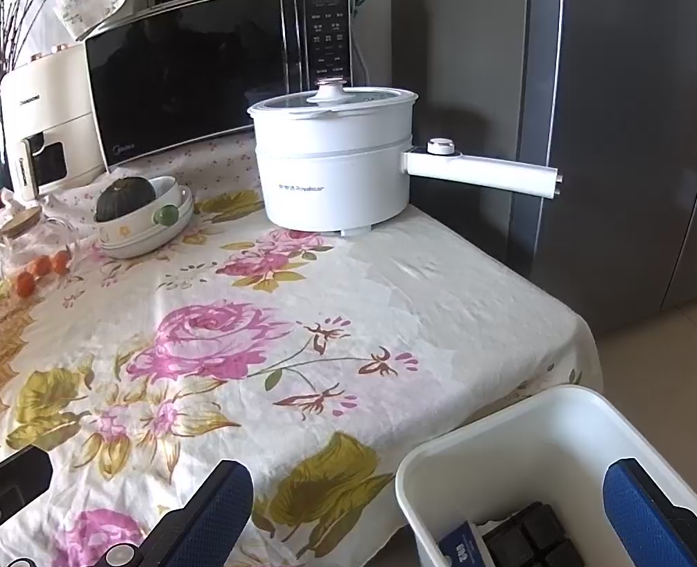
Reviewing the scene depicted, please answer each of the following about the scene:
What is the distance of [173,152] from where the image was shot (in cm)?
70.5

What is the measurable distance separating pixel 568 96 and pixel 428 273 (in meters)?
0.293

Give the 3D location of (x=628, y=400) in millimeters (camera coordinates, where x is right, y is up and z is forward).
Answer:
(499, -202, 626)

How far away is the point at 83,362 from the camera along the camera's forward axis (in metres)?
0.415

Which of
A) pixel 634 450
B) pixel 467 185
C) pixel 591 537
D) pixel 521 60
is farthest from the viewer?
pixel 467 185

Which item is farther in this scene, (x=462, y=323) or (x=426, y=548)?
(x=462, y=323)

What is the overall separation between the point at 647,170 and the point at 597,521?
1.758ft

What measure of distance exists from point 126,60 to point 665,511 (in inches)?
31.09

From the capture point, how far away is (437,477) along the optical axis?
0.352 m

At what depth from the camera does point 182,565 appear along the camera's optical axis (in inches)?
2.78

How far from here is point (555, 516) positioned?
0.411 meters

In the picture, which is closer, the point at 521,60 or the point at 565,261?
the point at 521,60

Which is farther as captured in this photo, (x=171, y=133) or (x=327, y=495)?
(x=171, y=133)

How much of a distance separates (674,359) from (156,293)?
3.102ft

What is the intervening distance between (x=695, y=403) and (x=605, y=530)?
450mm

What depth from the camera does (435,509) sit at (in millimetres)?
382

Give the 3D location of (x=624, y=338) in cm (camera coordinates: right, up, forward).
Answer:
(57.6, -10.3, 75.7)

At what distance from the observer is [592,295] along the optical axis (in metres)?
0.655

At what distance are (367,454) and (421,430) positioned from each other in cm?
4.8

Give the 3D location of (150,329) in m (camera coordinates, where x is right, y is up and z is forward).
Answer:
(-0.229, -0.045, 0.451)

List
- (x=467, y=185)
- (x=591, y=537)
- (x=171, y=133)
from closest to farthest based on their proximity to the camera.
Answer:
1. (x=591, y=537)
2. (x=171, y=133)
3. (x=467, y=185)

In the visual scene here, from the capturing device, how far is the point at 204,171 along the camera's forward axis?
736mm

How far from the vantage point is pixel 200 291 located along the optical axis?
1.633 ft
